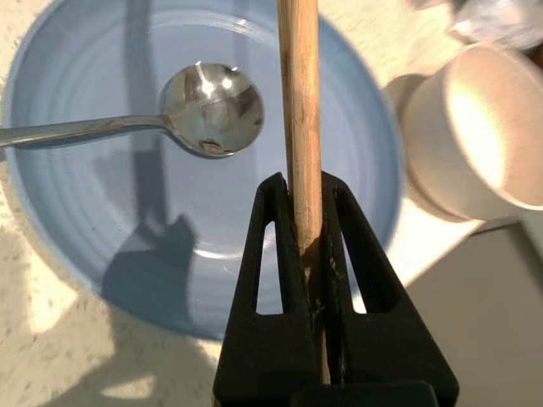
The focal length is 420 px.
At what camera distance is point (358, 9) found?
0.31 meters

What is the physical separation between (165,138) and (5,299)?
105 millimetres

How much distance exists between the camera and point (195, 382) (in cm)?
19.4

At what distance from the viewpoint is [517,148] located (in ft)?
0.98

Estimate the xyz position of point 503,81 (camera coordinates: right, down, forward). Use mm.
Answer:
(167, -88, 295)

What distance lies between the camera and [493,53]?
28.2cm

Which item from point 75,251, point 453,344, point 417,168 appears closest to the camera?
point 75,251

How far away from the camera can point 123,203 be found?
0.665 feet

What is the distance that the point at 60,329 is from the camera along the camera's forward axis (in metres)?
0.18

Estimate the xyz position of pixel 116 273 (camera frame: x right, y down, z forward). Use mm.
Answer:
(-68, 31, 181)

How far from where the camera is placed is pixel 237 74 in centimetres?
22.8

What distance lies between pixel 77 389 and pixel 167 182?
103 millimetres

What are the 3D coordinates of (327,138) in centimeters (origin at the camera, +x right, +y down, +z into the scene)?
(3.4, -3.9, 25.4)

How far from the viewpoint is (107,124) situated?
7.79 inches

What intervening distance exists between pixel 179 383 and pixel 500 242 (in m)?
0.37

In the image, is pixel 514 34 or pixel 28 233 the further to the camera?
pixel 514 34

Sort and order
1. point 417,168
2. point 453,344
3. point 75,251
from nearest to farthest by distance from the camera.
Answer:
point 75,251, point 417,168, point 453,344

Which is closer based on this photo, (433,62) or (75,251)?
(75,251)

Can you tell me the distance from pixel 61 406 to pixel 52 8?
18.1cm

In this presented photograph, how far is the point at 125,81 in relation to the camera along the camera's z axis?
0.719ft

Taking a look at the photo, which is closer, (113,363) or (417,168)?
(113,363)

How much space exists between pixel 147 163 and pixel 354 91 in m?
0.13

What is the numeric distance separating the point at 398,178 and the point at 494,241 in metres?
0.25
